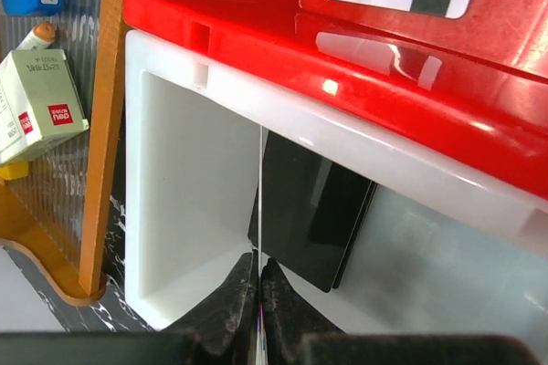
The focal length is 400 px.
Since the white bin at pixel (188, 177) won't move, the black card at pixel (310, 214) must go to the left in the image to meet it.
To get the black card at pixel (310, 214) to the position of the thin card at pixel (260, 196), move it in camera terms 1.0 inches left, 0.4 inches up and 0.4 inches forward.
